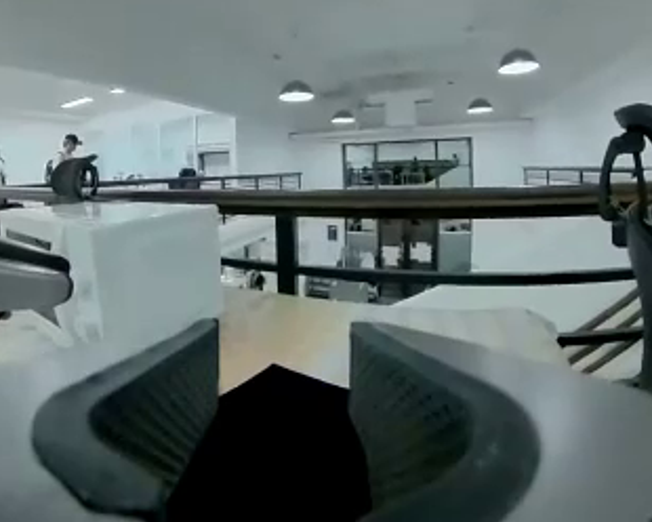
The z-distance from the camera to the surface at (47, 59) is 184 cm.
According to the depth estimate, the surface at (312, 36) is 379 cm from the camera.
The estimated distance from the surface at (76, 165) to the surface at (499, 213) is 126 cm.
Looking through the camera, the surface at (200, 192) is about 98 cm away.
